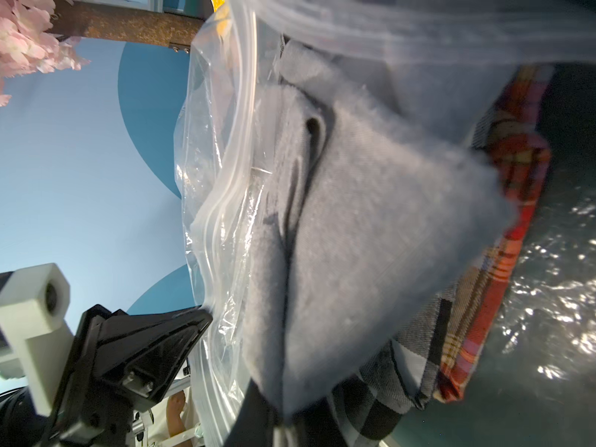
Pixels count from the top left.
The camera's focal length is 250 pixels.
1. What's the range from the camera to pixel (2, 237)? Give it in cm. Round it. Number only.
57
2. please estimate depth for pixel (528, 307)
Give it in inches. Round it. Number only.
5
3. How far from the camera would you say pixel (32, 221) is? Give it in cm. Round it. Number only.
60
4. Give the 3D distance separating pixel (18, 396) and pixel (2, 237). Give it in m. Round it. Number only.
0.70
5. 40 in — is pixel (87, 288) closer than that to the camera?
yes
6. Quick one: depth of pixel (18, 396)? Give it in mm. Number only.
162
